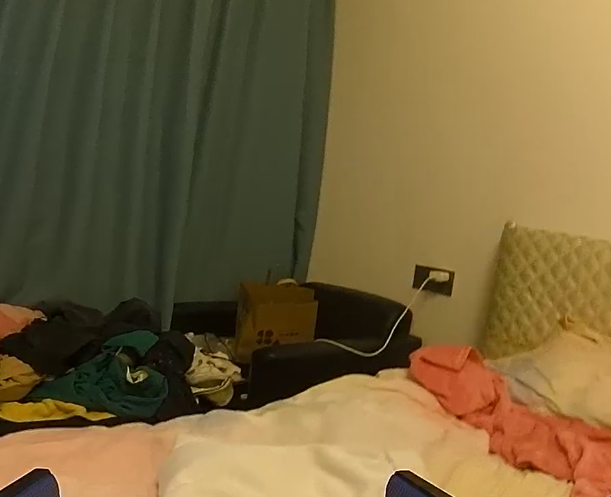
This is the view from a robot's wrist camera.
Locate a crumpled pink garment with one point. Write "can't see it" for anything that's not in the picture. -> 537,421
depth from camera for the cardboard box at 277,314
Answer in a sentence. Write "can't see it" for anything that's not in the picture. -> The cardboard box at 277,314 sits about 1.86 m away.
